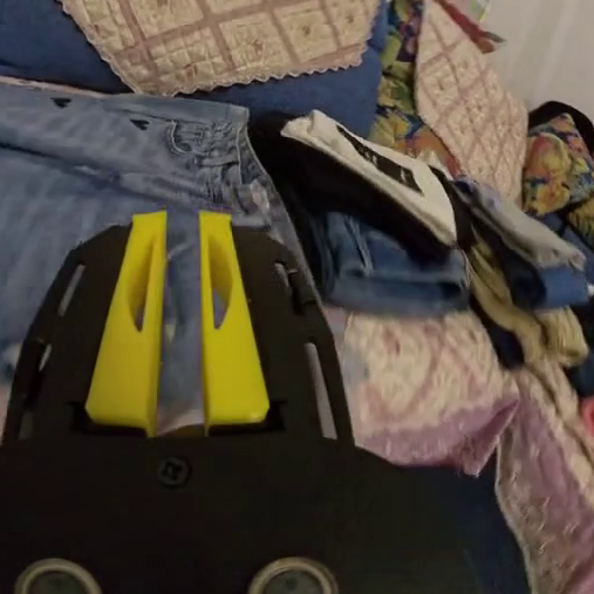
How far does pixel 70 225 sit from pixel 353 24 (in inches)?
44.88

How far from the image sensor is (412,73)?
1173 millimetres

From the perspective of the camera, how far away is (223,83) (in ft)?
2.522

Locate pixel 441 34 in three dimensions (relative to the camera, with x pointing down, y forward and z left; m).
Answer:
(-1.052, 1.109, -0.723)

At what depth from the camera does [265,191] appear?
567 mm

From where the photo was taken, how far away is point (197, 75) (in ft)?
2.380

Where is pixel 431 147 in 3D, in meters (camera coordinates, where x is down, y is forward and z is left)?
(-0.573, 1.253, -0.590)

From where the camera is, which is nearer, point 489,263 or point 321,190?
point 321,190

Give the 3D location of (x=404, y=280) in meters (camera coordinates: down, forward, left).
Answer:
(-0.022, 0.561, -0.183)

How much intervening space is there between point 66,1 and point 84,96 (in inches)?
11.04

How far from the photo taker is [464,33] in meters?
1.201

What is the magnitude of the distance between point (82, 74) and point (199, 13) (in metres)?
0.372

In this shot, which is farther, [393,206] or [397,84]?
[397,84]

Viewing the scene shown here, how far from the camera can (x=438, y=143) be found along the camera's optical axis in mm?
1269

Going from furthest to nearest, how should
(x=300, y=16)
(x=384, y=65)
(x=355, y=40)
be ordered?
(x=384, y=65), (x=355, y=40), (x=300, y=16)

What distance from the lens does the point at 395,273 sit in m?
0.534

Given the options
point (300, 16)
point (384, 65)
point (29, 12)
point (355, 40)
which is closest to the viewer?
point (29, 12)

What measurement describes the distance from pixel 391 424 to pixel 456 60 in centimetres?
149.9

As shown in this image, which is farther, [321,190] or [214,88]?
[214,88]

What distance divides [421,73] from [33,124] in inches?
55.61

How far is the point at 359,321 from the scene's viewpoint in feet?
1.843

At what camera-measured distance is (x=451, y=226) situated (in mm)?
547

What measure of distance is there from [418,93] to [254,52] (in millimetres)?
770
